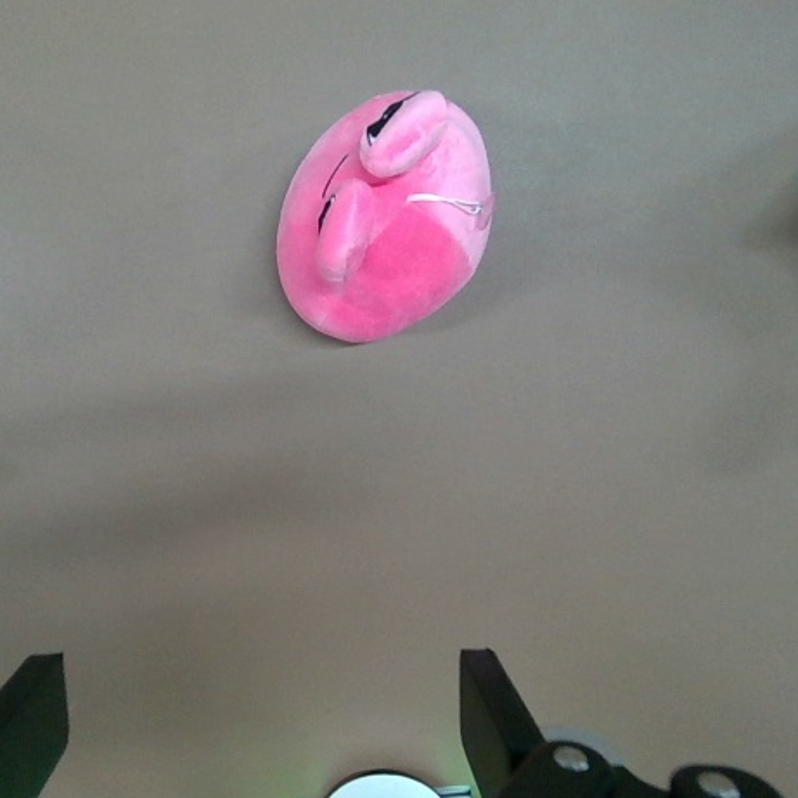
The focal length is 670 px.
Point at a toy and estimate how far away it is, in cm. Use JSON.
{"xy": [386, 212], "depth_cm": 43.6}
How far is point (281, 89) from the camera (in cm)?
56.2
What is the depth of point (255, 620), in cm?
67.5
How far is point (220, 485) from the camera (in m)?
0.645
